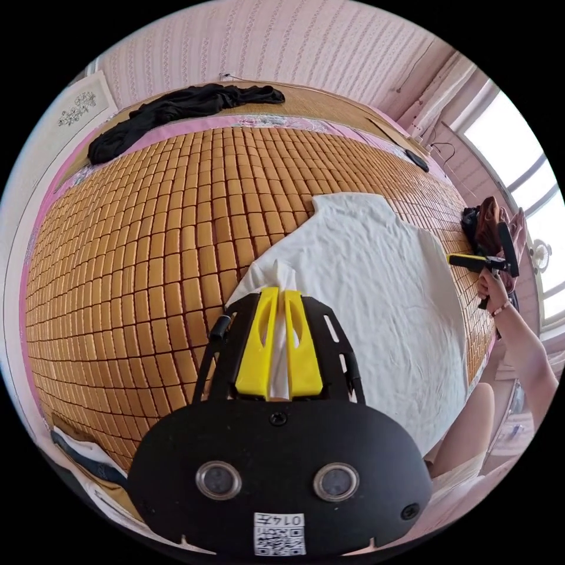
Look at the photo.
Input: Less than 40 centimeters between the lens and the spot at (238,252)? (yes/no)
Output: Yes.
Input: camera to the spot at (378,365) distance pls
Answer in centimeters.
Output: 20.3
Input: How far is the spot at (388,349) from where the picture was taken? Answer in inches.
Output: 8.4
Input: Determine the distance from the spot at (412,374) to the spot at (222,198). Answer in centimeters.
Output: 42.4
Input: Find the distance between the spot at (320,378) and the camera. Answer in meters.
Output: 0.064
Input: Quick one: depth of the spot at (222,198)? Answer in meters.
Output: 0.220
